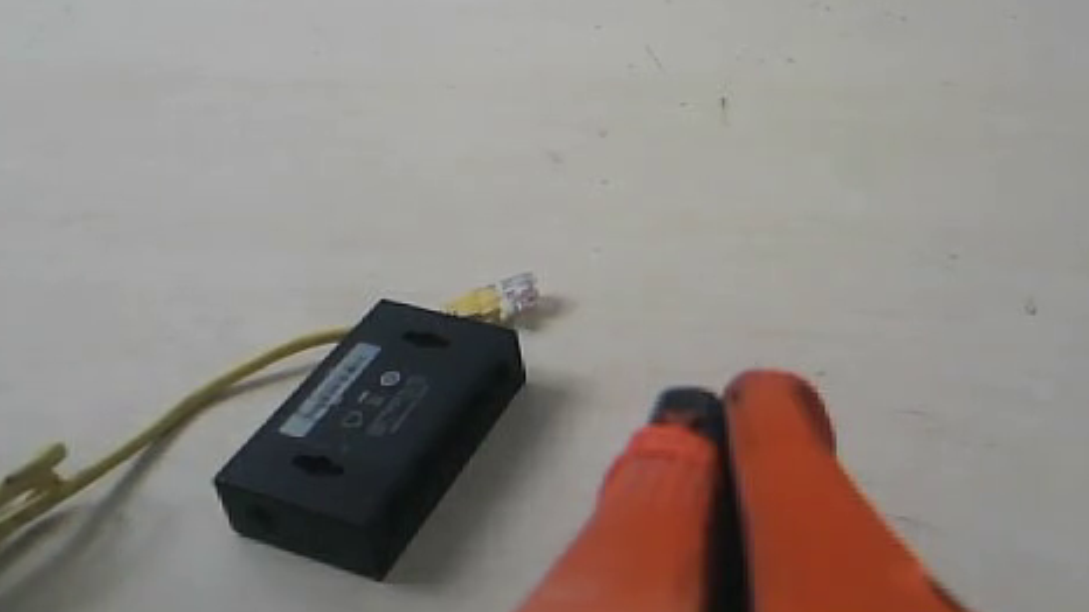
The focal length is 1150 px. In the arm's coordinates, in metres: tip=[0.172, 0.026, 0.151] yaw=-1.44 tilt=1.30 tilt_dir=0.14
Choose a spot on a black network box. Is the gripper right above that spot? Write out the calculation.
Black network box: at (379, 430)
Spot straight below the gripper: below the picture
Error right in the picture ≈ -0.104 m
Error up in the picture ≈ 0.155 m
Picture right, in the arm's axes = (cos(yaw), sin(yaw)) = (cos(-1.44), sin(-1.44)) = (0.130, -0.991)
Picture up, in the arm's axes = (-sin(yaw), cos(yaw)) = (0.991, 0.130)
Move = error right × picture right + error up × picture up = -0.104 × (0.130, -0.991) + 0.155 × (0.991, 0.130) = (0.140, 0.123) m
New position = tip + move = (0.172, 0.026) + (0.140, 0.123) = (0.312, 0.149) m
Distance to move = √(0.140² + 0.123²) = 0.186 m
Lined up (within 0.02 m)? 0.186 ≥ 0.02, so no
